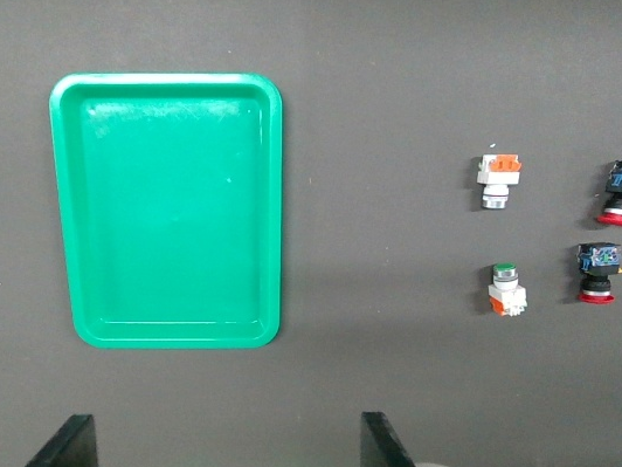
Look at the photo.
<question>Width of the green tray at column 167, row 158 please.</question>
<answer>around 26.2 cm</answer>
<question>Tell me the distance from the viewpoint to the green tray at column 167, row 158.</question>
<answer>around 55.0 cm</answer>
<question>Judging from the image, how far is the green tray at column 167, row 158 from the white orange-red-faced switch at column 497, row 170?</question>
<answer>around 39.4 cm</answer>
